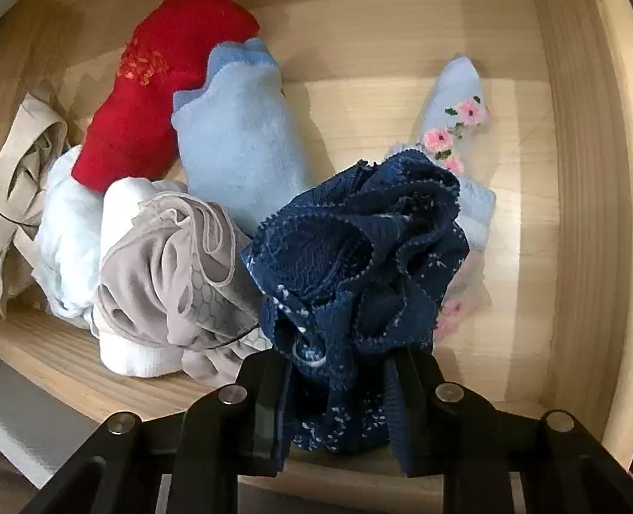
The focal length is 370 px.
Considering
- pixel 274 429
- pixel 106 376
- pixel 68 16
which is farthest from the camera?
pixel 68 16

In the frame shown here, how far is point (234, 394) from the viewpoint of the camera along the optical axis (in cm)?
7.9

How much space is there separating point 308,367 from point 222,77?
0.118 metres

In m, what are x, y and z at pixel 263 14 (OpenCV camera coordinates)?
(-0.033, -0.141, 0.185)

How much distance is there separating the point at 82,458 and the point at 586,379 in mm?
147

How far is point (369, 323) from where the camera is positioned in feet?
0.290

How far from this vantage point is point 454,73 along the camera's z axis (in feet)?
0.451

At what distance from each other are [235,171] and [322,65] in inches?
3.24

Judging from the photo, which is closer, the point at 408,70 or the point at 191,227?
the point at 191,227

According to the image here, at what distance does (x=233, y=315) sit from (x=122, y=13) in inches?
10.75

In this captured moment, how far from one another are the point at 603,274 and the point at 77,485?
15.2 cm

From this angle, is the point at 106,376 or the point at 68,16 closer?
the point at 106,376

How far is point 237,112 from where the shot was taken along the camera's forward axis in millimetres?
136

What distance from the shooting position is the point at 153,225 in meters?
0.127

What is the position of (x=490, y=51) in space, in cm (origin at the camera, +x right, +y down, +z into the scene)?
(8.4, -9.9, 14.8)

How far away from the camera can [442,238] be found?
3.58 inches

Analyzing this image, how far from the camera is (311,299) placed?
3.34 inches

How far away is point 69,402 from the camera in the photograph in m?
0.128

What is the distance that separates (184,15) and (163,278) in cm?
13.3

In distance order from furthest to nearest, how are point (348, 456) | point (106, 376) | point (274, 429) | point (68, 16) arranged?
point (68, 16), point (106, 376), point (348, 456), point (274, 429)

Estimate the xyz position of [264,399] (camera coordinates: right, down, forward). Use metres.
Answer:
(-0.012, 0.032, 0.079)

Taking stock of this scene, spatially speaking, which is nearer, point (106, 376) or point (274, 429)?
point (274, 429)

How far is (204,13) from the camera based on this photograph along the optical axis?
0.500 ft
